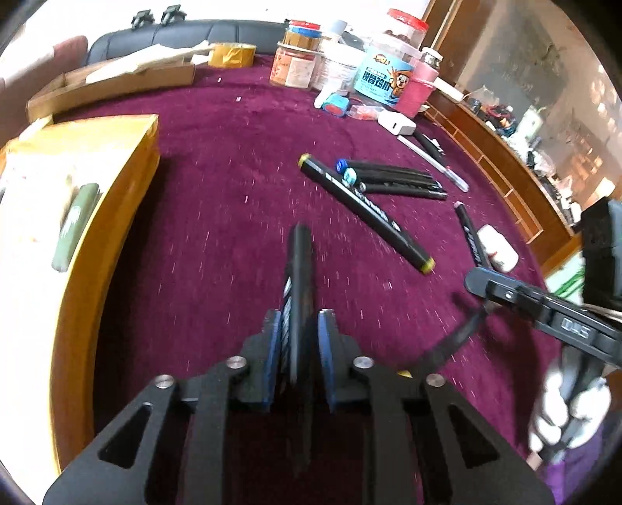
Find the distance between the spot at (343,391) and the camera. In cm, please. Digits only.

6.8

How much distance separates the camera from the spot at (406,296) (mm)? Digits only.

162

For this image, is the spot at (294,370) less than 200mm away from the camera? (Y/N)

Y

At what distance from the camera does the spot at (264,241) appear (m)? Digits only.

0.155

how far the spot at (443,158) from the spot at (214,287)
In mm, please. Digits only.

431

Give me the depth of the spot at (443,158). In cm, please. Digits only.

35.3

